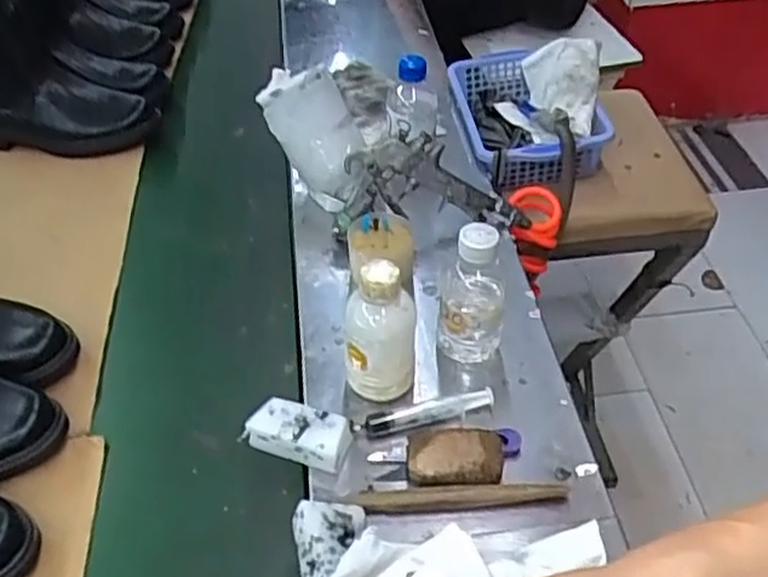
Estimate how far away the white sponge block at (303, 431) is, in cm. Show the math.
Edge pixels: (247, 418), (348, 447)
True span ≈ 8.4 cm
Span in pixels = sqrt((348 - 247)^2 + (447 - 418)^2) = 105 px
Focal length ≈ 740 px
Distance = focal length * true span / span in pixels = 740 * 8.4 / 105 = 59.2 cm
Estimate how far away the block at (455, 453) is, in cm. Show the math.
Edge pixels: (406, 460), (504, 457)
True span ≈ 7.7 cm
Span in pixels = sqrt((504 - 406)^2 + (460 - 457)^2) = 98 px
Distance = focal length * true span / span in pixels = 740 * 7.7 / 98 = 58.1 cm
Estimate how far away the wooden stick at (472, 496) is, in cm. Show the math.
Edge pixels: (350, 503), (569, 493)
True span ≈ 16.7 cm
Span in pixels = sqrt((569 - 350)^2 + (503 - 493)^2) = 219 px
Distance = focal length * true span / span in pixels = 740 * 16.7 / 219 = 56.4 cm
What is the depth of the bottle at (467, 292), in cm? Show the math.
Edge pixels: (477, 222), (467, 363)
True span ≈ 12.1 cm
Span in pixels = sqrt((477 - 467)^2 + (363 - 222)^2) = 141 px
Distance = focal length * true span / span in pixels = 740 * 12.1 / 141 = 63.5 cm
